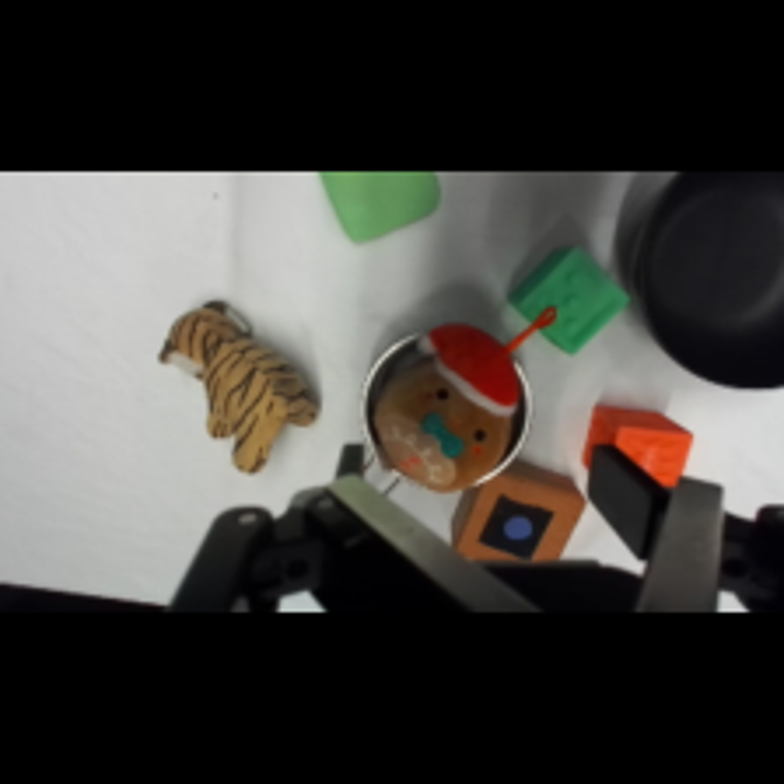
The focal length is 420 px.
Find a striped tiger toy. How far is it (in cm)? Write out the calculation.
Location: (253, 393)
Opposite edges: (180, 319), (279, 433)
Span in pixels = √((279 − 180)² + (433 − 319)²) = 151 px
Physical span ≈ 12.0 cm
Distance = focal length × physical span / span in pixels = 420 × 12.0 / 151 = 33.4 cm
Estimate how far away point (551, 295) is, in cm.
29.9
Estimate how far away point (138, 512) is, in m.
0.438
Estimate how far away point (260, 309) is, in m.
0.369
